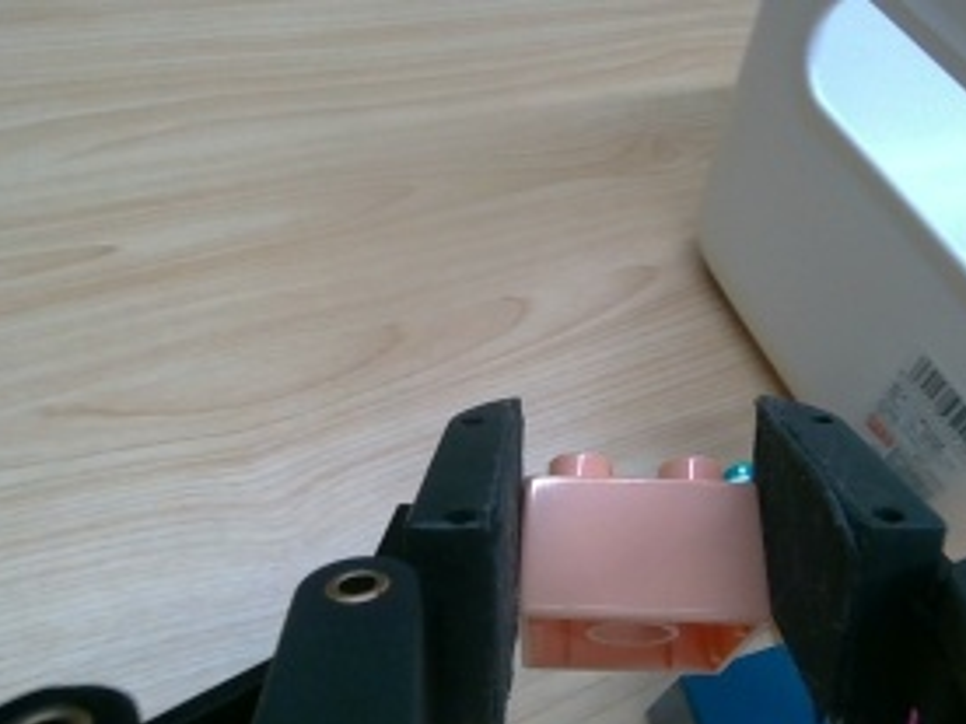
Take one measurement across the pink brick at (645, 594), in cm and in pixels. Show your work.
True size ≈ 2.7 cm
Endpoints: (645, 480), (645, 669)
Apparent size = 669 − 480 = 189 px
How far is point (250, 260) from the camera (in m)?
0.24
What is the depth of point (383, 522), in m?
0.20
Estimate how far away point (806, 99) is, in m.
0.19
